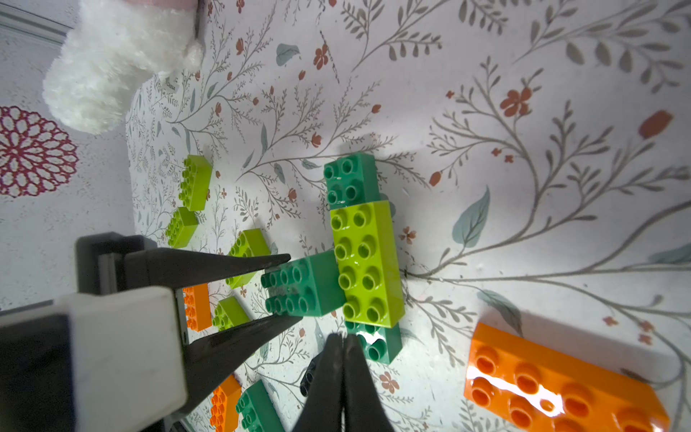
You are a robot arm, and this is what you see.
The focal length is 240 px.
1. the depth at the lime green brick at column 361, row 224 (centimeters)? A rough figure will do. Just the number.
14
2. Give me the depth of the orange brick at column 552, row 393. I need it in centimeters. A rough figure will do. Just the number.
10
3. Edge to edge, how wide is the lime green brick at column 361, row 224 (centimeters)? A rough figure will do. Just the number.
4
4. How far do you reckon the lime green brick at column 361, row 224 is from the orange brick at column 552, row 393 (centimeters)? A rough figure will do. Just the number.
11
